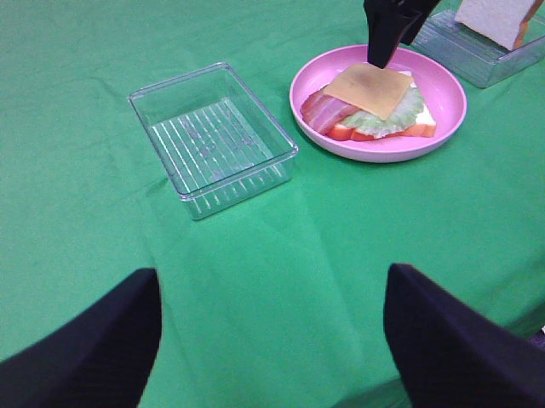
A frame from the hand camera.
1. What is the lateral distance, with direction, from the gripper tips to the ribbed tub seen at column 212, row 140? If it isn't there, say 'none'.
left: 6.6 cm
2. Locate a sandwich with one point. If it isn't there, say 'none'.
column 375, row 106
